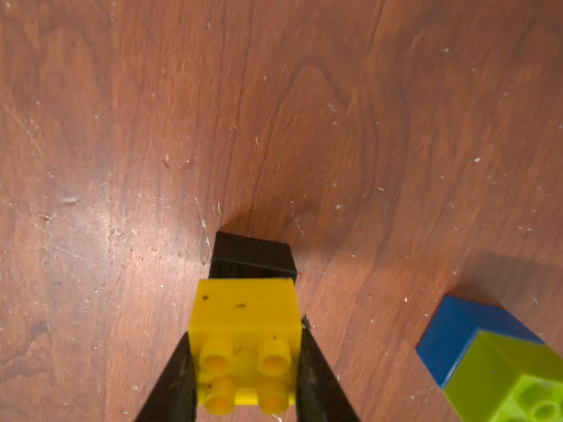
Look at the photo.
- Interpolating halfway from the yellow brick near (245, 329) toward the blue brick near (461, 317), is the new point to the left or right of where you started? Return JSON.
- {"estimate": "right"}
- Suppose a leash fixed at the camera lets a toy go as far as the yellow brick near (245, 329) at most. Could the toy get to the blue brick near (461, 317)? Return JSON.
- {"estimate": "no"}
- Is pulling the yellow brick near (245, 329) to the right in the photo a way to move it away from the lime green square brick near (519, 396)? Return JSON.
- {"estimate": "no"}
